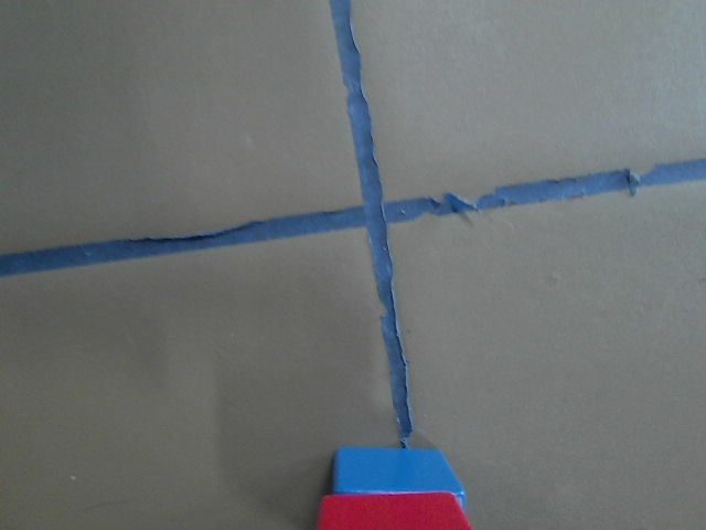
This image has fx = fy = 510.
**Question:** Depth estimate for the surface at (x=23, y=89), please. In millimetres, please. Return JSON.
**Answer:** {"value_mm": 242}

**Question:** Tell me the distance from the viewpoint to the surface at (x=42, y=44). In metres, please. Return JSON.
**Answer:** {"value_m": 0.24}

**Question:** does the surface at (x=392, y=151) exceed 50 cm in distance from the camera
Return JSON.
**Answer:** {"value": false}

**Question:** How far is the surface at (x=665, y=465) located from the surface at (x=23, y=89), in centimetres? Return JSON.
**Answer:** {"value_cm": 35}

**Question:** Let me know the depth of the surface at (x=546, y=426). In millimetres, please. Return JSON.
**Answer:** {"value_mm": 244}

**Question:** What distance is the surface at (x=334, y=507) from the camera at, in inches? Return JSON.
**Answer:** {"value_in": 7}

